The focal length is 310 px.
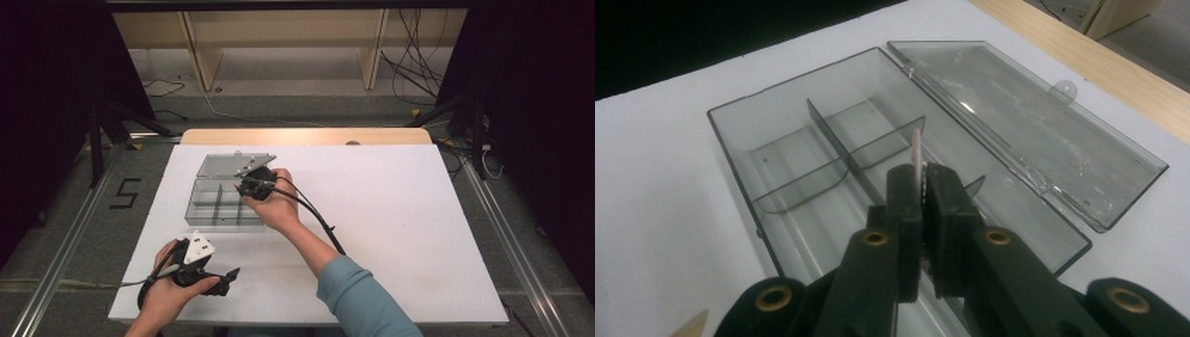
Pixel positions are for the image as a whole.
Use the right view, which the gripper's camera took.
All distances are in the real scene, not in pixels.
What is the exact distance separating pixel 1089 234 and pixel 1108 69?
0.22 m

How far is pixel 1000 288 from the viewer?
0.06 m

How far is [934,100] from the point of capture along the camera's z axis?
0.19m

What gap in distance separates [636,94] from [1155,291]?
0.40 meters

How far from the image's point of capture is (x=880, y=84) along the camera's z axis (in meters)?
0.25

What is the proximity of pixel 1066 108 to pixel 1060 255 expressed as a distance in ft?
0.46

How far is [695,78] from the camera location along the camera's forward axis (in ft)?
0.88

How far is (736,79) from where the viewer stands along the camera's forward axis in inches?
10.58

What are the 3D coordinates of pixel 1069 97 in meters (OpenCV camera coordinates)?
(0.149, -0.059, 0.254)

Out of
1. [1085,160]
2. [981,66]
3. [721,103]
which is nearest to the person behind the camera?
[1085,160]

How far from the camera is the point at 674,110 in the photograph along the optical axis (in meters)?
0.25

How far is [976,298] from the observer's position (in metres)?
0.07

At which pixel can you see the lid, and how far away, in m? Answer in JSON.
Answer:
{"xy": [1029, 126], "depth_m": 0.237}

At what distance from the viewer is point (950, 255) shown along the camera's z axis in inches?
2.98

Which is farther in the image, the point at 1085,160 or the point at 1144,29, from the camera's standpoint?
the point at 1144,29

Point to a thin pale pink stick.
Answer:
(916, 150)

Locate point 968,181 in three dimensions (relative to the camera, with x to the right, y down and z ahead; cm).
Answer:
(5.0, 0.9, 20.2)

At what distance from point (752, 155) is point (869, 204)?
9.5cm

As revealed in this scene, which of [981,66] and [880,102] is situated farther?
[981,66]
